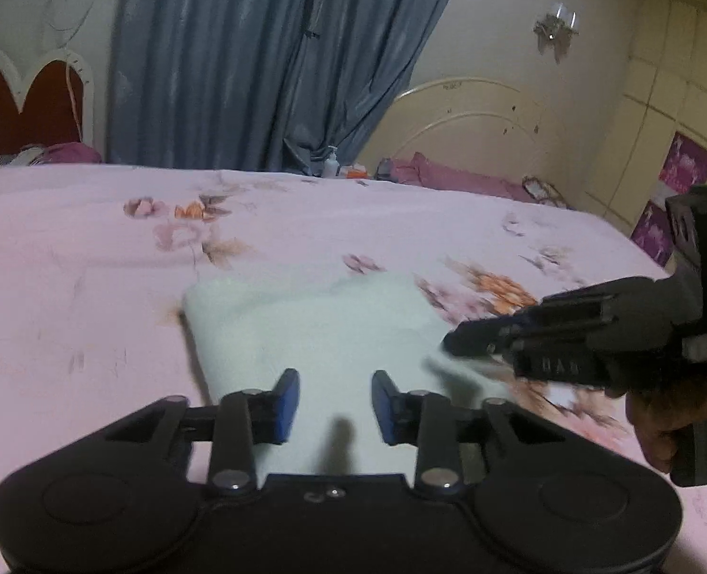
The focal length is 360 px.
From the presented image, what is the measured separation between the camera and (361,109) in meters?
1.480

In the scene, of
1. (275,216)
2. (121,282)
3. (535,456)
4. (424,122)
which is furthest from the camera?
(424,122)

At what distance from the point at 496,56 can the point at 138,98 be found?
179.7 cm

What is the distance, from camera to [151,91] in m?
1.100

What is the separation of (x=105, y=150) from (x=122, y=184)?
1.247 m

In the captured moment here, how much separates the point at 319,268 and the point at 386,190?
0.278 metres

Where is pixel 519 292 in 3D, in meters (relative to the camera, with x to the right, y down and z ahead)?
(0.202, 0.006, 0.396)

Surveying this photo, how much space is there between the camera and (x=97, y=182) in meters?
0.333

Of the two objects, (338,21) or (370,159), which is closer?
(338,21)

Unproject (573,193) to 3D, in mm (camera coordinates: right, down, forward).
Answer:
(1749, -743, 2335)

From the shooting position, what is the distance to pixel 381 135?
1629 mm

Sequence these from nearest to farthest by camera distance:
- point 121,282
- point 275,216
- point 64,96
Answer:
point 121,282, point 275,216, point 64,96

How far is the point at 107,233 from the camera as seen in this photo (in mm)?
274

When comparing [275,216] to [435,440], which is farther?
[275,216]

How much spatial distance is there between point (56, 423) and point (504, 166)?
7.573ft

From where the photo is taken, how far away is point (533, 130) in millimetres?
1890

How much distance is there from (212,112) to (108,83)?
1.660 feet

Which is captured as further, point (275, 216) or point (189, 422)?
point (275, 216)

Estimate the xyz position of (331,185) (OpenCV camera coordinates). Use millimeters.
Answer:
(-32, -151, 508)

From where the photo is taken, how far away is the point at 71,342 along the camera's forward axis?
17.8 cm

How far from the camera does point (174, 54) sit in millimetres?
1048

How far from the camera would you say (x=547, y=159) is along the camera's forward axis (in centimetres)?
206.3

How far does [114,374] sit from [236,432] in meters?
0.156
